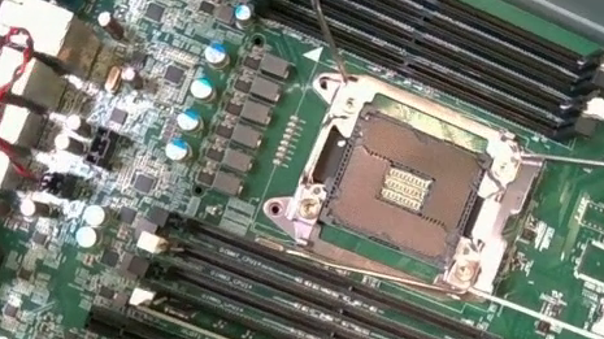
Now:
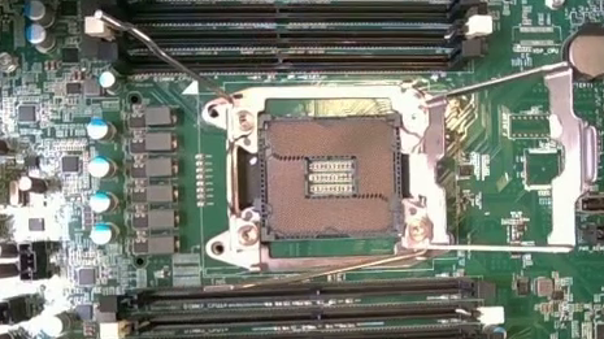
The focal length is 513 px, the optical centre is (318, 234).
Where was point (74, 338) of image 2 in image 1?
[107, 235]
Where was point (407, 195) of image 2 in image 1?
[467, 234]
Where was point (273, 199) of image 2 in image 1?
[345, 185]
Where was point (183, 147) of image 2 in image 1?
[283, 103]
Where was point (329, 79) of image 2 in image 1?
[440, 100]
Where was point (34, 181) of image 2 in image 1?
[136, 75]
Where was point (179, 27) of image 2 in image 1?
out of view
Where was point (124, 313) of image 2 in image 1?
[165, 232]
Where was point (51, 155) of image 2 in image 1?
[160, 58]
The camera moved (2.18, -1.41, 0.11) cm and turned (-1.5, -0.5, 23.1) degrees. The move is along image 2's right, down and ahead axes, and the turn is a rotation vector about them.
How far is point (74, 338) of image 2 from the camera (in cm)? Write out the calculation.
Same point in image 1: (107, 235)
Lens distortion: small
Without the rotation = (107, 235) rotated by (1.5, 0.5, -23.1) degrees = (127, 303)
Disparity in x = 127 - 74 = 53 px
Pixels from centre = 127 - 318 = -191 px
Depth = (focal length * move right - pixels from centre * move ahead) / disparity = (513 * 2.18 - (-191) * 0.11) / 53 = (1118.34 - (-21.01)) / 53 = 1139.35 / 53 = 21.5 cm
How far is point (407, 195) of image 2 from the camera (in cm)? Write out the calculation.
Same point in image 1: (467, 234)
Lens distortion: small
Without the rotation = (467, 234) rotated by (1.5, 0.5, -23.1) degrees = (457, 161)
Disparity in x = 457 - 407 = 50 px
Pixels from centre = 457 - 318 = 139 px
Depth = (focal length * move right - pixels from centre * move ahead) / disparity = (513 * 2.18 - 139 * 0.11) / 50 = (1118.34 - 15.29) / 50 = 1103.05 / 50 = 22.1 cm
